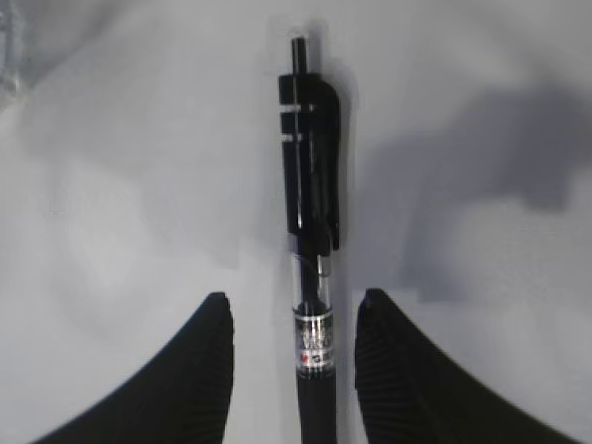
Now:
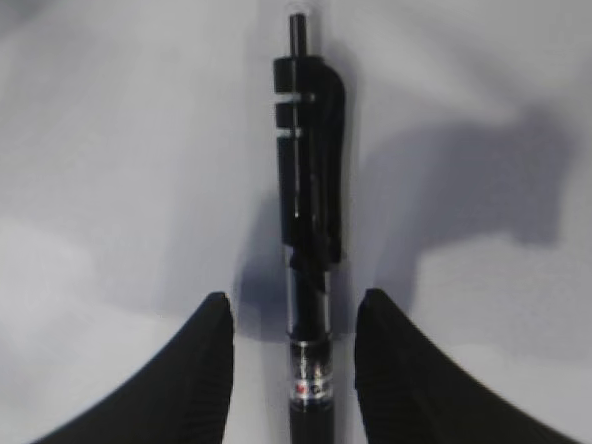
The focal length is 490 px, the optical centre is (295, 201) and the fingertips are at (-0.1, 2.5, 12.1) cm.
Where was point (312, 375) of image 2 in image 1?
[314, 346]
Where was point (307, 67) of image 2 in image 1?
[306, 83]
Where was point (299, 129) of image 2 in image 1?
[300, 135]
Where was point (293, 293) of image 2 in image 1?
[298, 276]
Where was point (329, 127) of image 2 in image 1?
[326, 133]
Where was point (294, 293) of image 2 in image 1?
[298, 276]
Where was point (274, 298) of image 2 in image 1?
[284, 276]
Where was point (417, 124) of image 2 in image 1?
[407, 129]
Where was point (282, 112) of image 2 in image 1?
[286, 120]
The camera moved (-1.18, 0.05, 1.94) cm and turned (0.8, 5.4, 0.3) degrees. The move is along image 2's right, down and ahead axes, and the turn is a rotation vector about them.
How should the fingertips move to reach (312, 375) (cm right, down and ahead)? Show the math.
Same point in image 1: (314, 346)
Lens distortion: small
Corrected for the turn = (314, 346) rotated by (-0.8, -5.4, -0.3) degrees = (269, 354)
Parallax in x = 269 - 312 = -43 px
Pixels from centre = 269 - 295 = -26 px
Depth = (focal length × move right - pixels from centre × move ahead) / parallax = (490 × (-1.18) - (-26) × 1.94) / (-43) = (-578.2 - (-50.44)) / (-43) = -527.76 / (-43) = 12.3 cm
Right of the camera = (x - centre x) × depth / focal length = (312 - 295) × 12.3 / 490 = 0.4 cm
Down from the camera = (y - centre y) × depth / focal length = (375 - 201) × 12.3 / 490 = 4.4 cm
Offset = (right, down, depth) - fingertips = (0.4, 4.4, 12.3) - (-0.1, 2.5, 12.1) = (0.5, 1.9, 0.2) cm
Is that point where the fingertips would close? maybe
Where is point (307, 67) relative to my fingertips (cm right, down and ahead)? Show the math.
Same point in image 1: (306, 83)
Lens distortion: small
Corrected for the turn = (306, 83) rotated by (-0.8, -5.4, -0.3) degrees = (259, 90)
Parallax in x = 259 - 307 = -48 px
Pixels from centre = 259 - 295 = -36 px
Depth = (focal length × move right - pixels from centre × move ahead) / parallax = (490 × (-1.18) - (-36) × 1.94) / (-48) = (-578.2 - (-69.84)) / (-48) = -508.36 / (-48) = 10.6 cm
Right of the camera = (x - centre x) × depth / focal length = (307 - 295) × 10.6 / 490 = 0.3 cm
Down from the camera = (y - centre y) × depth / focal length = (67 - 201) × 10.6 / 490 = -2.9 cm
Offset = (right, down, depth) - fingertips = (0.3, -2.9, 10.6) - (-0.1, 2.5, 12.1) = (0.4, -5.4, -1.5) cm
Is that point where the fingertips would close? no
